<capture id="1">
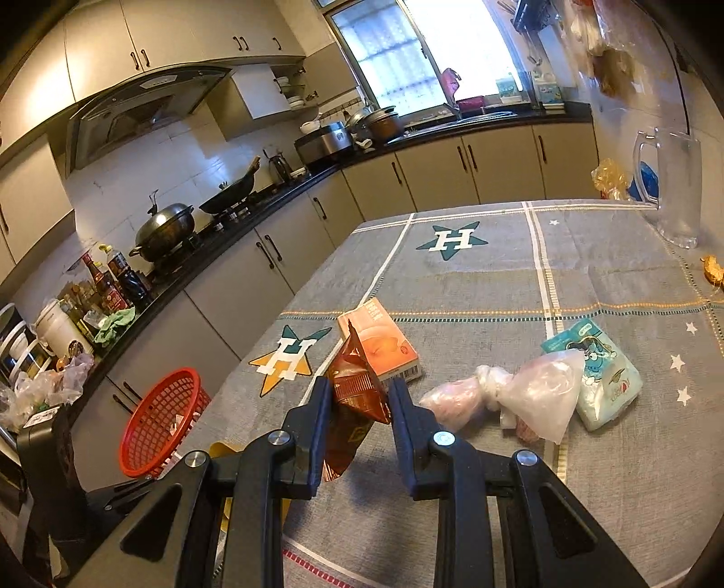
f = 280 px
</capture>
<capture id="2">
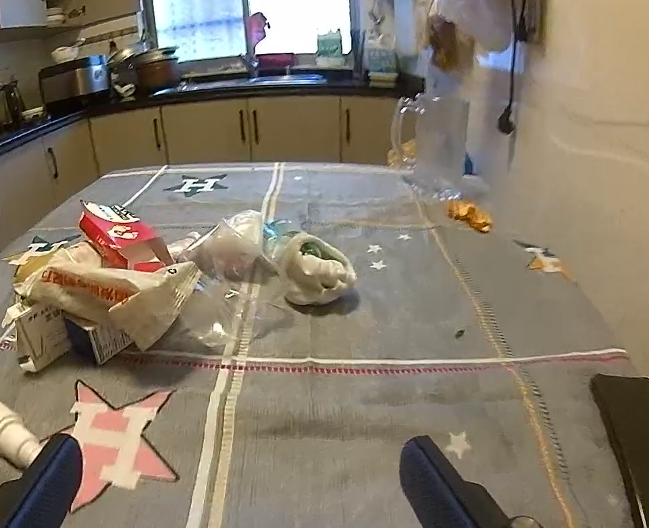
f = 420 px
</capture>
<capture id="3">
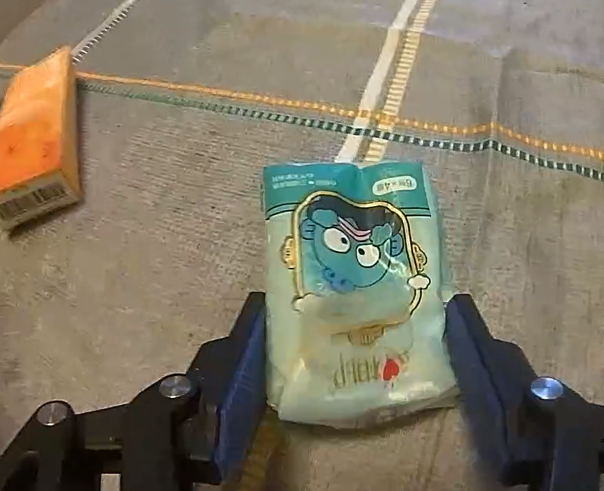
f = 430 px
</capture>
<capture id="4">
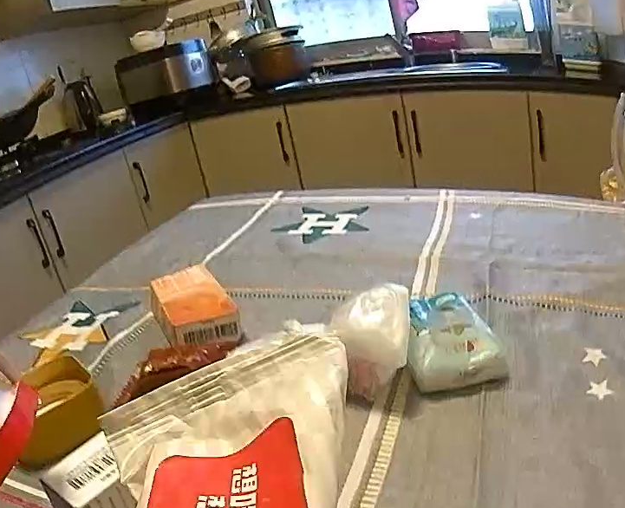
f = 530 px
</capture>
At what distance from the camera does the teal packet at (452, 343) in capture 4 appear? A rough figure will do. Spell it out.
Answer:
two hundred eighty-one millimetres
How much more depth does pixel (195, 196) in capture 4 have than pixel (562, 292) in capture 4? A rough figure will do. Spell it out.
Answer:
one thousand four hundred thirty-seven millimetres
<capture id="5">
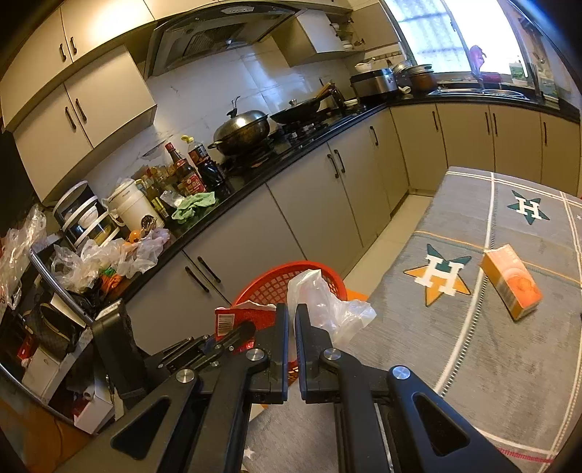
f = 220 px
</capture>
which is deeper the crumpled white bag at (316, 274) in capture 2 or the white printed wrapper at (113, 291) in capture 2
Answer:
the crumpled white bag
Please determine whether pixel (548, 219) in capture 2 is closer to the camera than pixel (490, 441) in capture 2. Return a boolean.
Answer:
false
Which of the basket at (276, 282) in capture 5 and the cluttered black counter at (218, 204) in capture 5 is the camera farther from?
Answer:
the cluttered black counter
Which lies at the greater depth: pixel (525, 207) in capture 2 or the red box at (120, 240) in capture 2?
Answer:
pixel (525, 207) in capture 2
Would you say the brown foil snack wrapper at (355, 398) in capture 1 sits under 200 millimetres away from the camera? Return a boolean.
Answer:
true
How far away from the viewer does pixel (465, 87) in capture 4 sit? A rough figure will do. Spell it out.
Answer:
one thousand four hundred fifty-three millimetres
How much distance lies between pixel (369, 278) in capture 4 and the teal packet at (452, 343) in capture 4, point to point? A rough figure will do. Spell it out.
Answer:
one hundred forty-eight millimetres
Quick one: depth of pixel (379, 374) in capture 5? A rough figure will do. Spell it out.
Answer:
sixty-nine millimetres
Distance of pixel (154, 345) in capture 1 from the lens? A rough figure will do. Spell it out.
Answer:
six hundred ninety-one millimetres
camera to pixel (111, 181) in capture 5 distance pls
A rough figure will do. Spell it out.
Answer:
eight hundred forty-two millimetres
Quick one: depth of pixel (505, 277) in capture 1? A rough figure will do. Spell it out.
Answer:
two hundred sixty-nine millimetres
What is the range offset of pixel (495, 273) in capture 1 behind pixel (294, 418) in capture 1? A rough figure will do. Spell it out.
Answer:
one hundred ninety-two millimetres
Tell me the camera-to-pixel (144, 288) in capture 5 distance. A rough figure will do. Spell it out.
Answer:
six hundred twenty-five millimetres
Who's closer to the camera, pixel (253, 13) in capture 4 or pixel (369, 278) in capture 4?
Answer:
pixel (369, 278) in capture 4
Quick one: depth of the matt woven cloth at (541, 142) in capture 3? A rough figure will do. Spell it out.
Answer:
one hundred fifty-two millimetres
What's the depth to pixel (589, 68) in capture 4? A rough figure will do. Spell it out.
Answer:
one thousand six hundred three millimetres
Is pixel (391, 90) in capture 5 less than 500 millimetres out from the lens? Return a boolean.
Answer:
false
